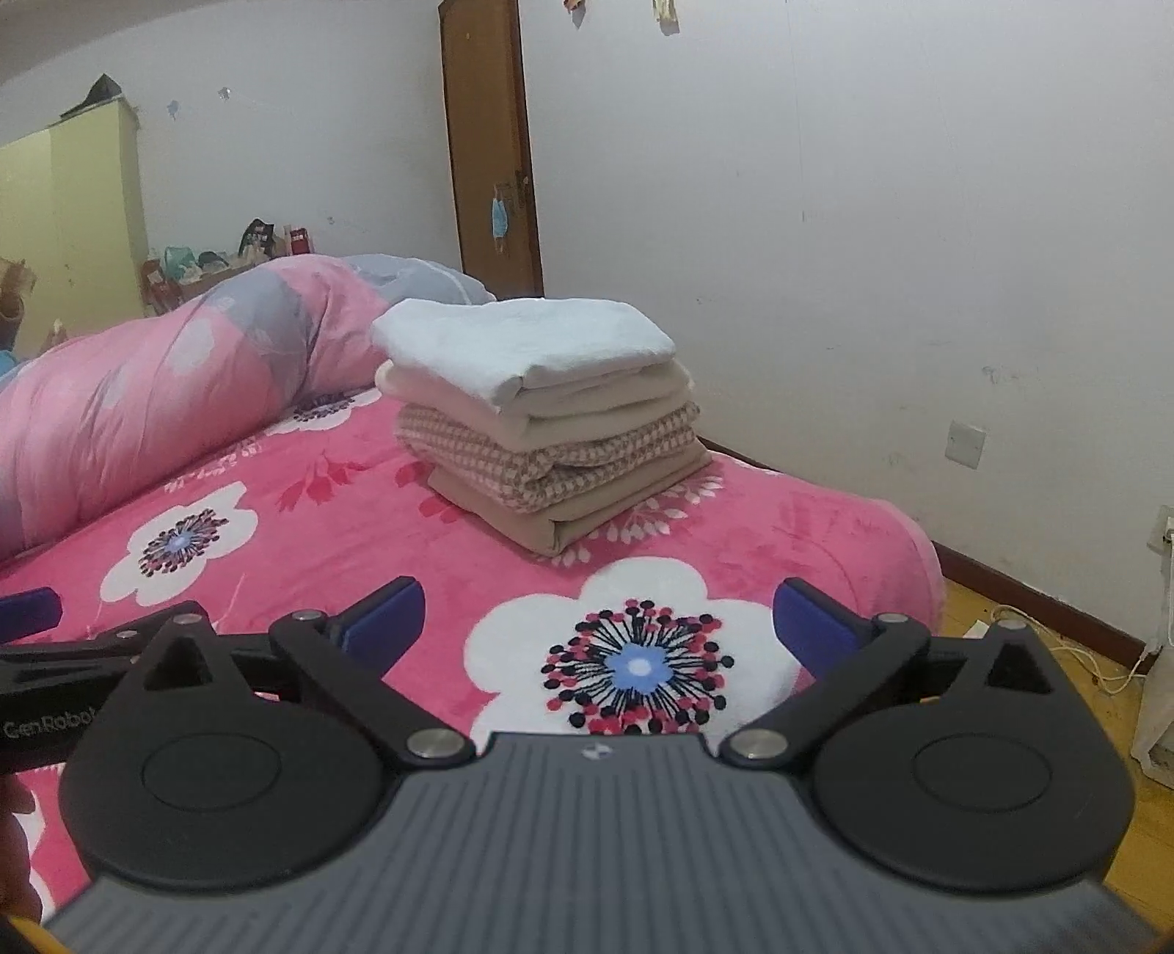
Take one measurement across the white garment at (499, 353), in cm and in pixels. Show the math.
Physical size ≈ 26.3 cm
Endpoints: (387, 354), (674, 352)
Apparent size = √((674 - 387)² + (354 - 352)²) = 287 px
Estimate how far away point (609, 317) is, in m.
0.489
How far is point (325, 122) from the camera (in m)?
2.052
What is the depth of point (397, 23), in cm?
201.1
